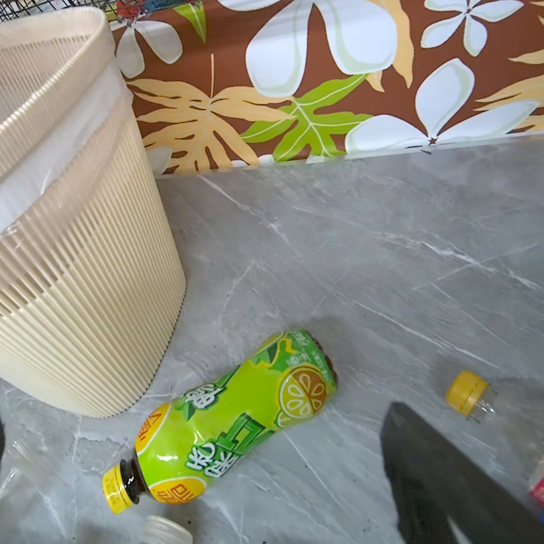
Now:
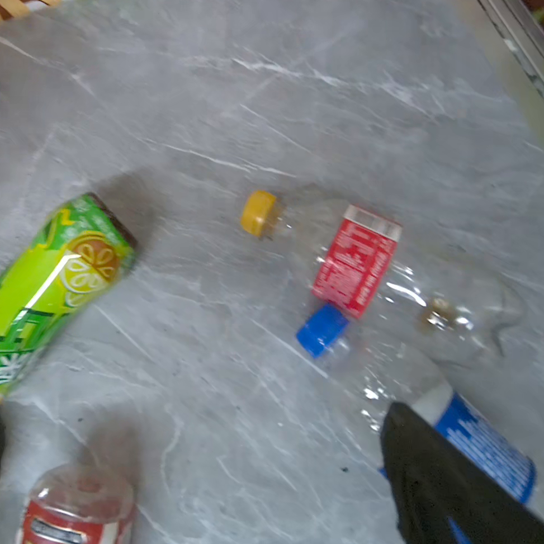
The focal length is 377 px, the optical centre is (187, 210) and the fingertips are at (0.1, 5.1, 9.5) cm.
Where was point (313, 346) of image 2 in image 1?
out of view
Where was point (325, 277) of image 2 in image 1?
out of view
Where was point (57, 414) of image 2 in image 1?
[242, 528]
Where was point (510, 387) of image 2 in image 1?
out of view
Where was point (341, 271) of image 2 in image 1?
out of view
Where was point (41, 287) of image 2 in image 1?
[262, 400]
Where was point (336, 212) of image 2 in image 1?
out of view
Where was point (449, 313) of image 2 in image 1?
out of view
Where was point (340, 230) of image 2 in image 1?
out of view
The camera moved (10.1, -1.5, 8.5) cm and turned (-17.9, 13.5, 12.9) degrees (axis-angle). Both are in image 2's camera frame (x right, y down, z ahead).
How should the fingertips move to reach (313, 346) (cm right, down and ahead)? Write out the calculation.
Same point in image 1: out of view, so can't triangulate
Depth by eye ≈ 22.3 cm
Right of the camera ≈ 7.5 cm
Down from the camera ≈ 7.5 cm
Offset = (right, down, depth) - fingertips = (7.5, 7.5, 22.3) - (0.1, 5.1, 9.5) = (7.4, 2.4, 12.8) cm
Would the fingertips close on that exact spot? no
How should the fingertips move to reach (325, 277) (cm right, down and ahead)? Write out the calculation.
Same point in image 1: out of view, so can't triangulate
Depth by eye ≈ 22.5 cm
Right of the camera ≈ 8.3 cm
Down from the camera ≈ 3.7 cm
Offset = (right, down, depth) - fingertips = (8.3, 3.7, 22.5) - (0.1, 5.1, 9.5) = (8.2, -1.4, 13.0) cm
Would the fingertips close on that exact spot? no
